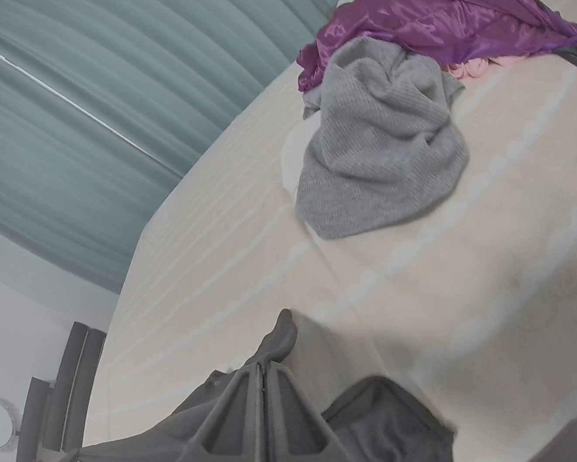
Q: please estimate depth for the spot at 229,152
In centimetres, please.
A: 69.8
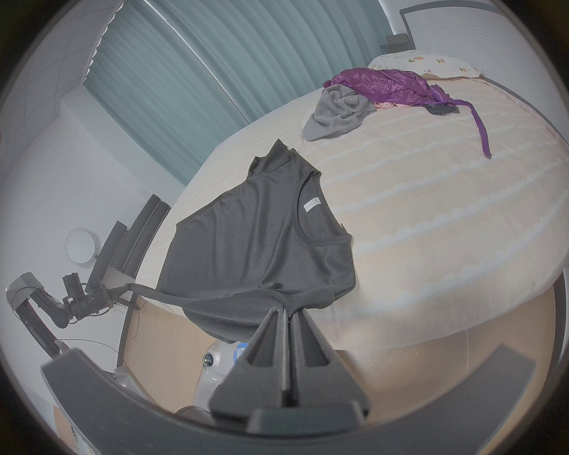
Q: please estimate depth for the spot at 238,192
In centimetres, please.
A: 45.5
